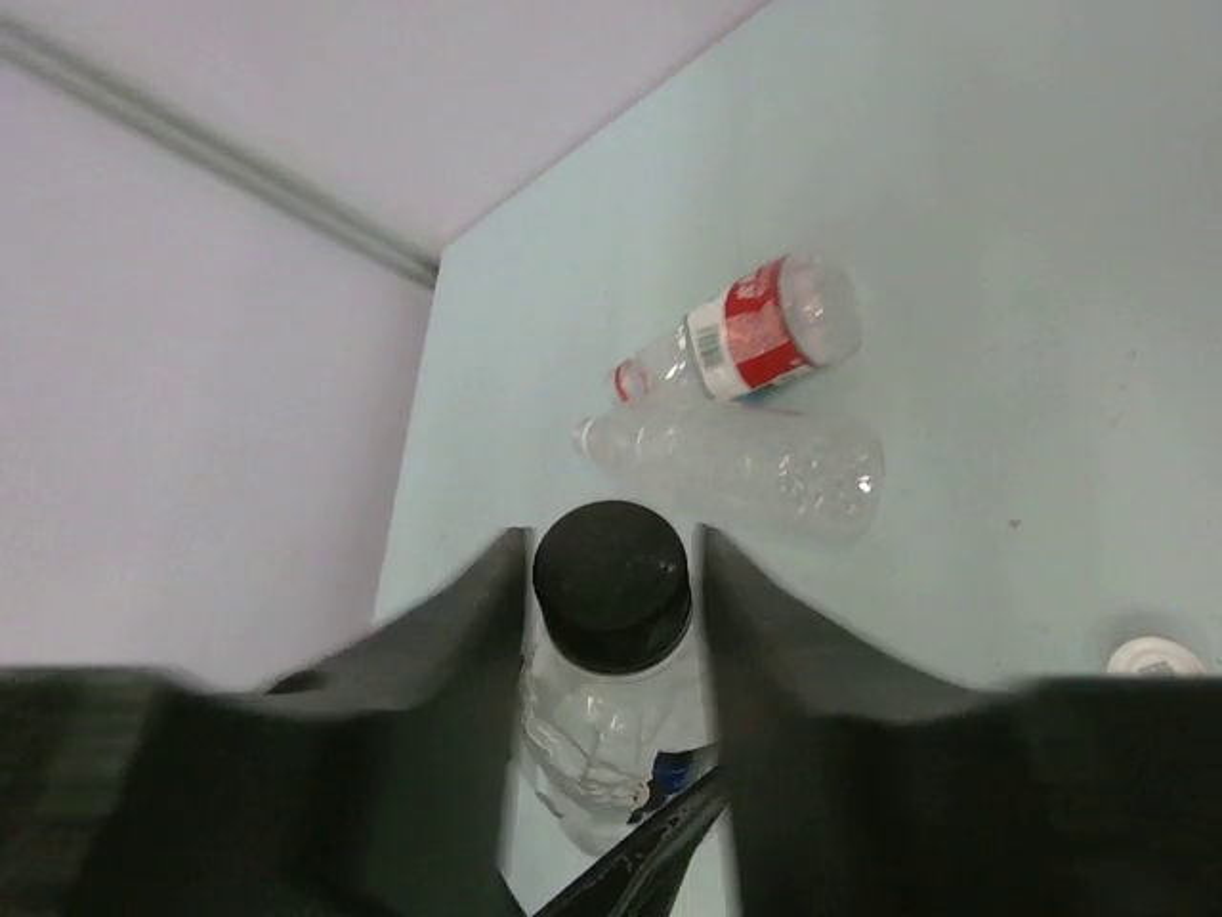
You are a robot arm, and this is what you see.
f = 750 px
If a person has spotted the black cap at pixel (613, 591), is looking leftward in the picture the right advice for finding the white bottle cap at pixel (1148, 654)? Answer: No
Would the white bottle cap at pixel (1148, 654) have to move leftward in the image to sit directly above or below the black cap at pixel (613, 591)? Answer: Yes
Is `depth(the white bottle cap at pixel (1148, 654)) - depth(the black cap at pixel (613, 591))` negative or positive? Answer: Positive
